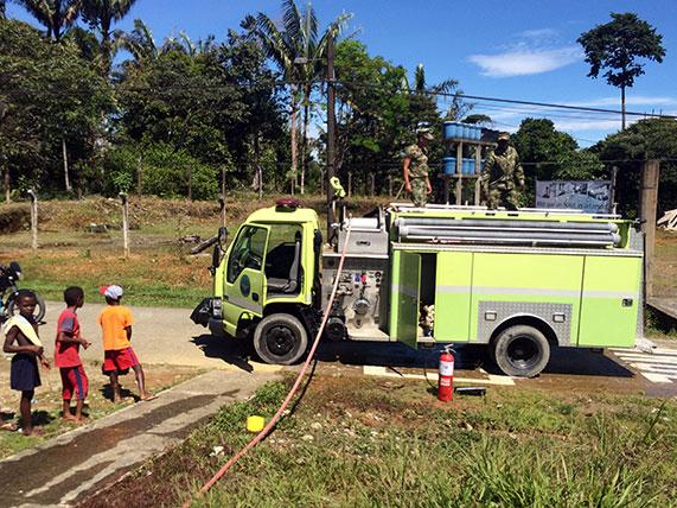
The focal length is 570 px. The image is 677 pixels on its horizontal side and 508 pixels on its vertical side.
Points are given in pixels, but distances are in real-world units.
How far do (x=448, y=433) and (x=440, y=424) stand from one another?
14.8 inches

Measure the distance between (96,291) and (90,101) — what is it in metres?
22.4

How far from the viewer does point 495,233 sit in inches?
337

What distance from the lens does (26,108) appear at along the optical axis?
31.8 m

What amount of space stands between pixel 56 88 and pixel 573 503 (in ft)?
110

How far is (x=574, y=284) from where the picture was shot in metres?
8.35

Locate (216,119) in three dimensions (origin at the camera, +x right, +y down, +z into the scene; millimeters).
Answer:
(-8604, -9482, 40366)

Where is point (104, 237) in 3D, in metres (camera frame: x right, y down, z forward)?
(-10.78, -0.74, 26.44)

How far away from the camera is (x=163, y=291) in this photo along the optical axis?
1475 centimetres

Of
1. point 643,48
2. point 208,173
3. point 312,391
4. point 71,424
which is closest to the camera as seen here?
point 71,424

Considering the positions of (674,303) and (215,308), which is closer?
(215,308)

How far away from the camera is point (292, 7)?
3422cm

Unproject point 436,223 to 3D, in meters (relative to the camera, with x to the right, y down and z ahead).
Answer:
(1.50, -0.46, 8.73)

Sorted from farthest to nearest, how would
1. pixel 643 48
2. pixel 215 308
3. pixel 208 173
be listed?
1. pixel 643 48
2. pixel 208 173
3. pixel 215 308

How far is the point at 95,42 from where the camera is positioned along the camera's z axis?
41450 mm

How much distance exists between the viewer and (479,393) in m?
7.72

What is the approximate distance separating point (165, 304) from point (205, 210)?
22.4m

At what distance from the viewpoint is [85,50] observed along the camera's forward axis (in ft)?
135

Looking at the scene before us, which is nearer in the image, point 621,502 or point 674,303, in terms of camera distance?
point 621,502

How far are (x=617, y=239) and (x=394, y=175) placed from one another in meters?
34.9

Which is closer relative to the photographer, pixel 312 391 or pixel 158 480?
pixel 158 480

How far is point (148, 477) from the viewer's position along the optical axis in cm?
497

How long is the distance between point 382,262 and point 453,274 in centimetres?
112
